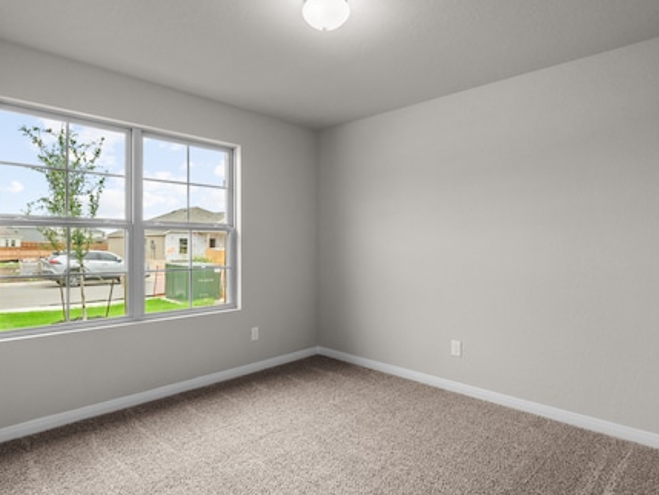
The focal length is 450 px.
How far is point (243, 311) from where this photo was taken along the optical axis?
419 cm

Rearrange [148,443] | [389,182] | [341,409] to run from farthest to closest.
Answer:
[389,182] → [341,409] → [148,443]

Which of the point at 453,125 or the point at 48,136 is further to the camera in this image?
the point at 453,125

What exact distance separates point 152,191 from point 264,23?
1712 mm

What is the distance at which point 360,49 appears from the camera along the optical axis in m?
2.97

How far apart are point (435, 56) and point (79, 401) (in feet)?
11.2

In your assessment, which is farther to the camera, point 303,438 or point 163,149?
point 163,149

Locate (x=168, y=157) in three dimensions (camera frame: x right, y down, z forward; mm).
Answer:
(-1363, -756, 3759)

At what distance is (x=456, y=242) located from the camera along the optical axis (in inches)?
151

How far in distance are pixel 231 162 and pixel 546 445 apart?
11.0 feet

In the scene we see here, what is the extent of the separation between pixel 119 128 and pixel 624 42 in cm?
351

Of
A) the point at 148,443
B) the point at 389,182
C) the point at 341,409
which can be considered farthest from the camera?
the point at 389,182

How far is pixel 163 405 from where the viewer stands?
3.38 m

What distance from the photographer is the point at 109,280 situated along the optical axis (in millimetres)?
3375

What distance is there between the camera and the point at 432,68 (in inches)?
129

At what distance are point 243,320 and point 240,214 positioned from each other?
99 cm

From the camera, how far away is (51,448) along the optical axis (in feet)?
8.73

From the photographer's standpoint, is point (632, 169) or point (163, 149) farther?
point (163, 149)

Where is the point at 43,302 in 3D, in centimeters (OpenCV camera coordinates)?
(-196, 37, 302)

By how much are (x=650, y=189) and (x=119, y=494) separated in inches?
137

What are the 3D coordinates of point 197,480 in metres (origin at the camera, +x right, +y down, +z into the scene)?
(-0.70, 1.23, 2.35)

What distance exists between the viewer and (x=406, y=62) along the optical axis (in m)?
3.18

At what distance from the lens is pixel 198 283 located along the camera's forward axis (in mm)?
3978
